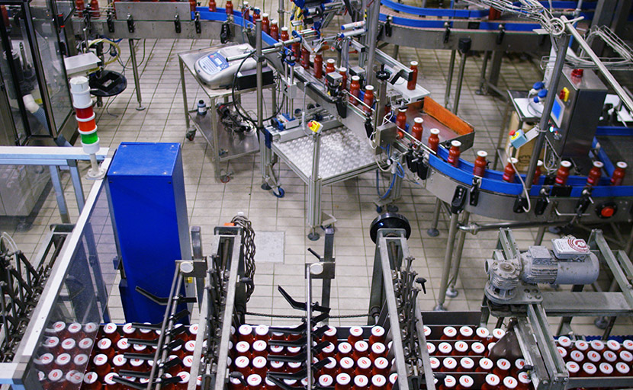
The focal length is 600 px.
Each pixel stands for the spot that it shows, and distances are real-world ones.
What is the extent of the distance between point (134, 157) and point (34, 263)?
78 cm

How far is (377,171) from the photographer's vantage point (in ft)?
19.7

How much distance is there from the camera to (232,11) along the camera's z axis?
22.3 ft

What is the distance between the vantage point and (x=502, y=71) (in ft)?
28.0

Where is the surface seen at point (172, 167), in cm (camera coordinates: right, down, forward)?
(-76, -14, 316)

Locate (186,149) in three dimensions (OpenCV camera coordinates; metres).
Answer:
(-1.46, -0.51, 6.69)

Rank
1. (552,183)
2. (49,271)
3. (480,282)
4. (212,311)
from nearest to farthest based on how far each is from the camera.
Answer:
1. (212,311)
2. (49,271)
3. (552,183)
4. (480,282)

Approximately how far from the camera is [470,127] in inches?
194

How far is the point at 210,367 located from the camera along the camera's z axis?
2568 millimetres

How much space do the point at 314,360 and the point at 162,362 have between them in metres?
0.71

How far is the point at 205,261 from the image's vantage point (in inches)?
120

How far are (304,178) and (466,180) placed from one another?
153cm

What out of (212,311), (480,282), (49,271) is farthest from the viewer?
(480,282)

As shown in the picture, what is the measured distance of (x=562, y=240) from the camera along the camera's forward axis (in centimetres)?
320

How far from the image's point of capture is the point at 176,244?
3350 mm

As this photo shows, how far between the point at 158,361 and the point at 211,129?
4239mm

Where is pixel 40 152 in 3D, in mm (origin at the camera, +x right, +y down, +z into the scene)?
(-1460, -224, 3154)

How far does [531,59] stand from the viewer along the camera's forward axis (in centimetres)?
884

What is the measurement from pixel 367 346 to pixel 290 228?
270 centimetres

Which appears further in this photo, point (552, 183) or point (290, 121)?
point (290, 121)

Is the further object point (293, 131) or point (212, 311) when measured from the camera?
point (293, 131)

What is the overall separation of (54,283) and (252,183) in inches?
149

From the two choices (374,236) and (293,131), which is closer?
(374,236)
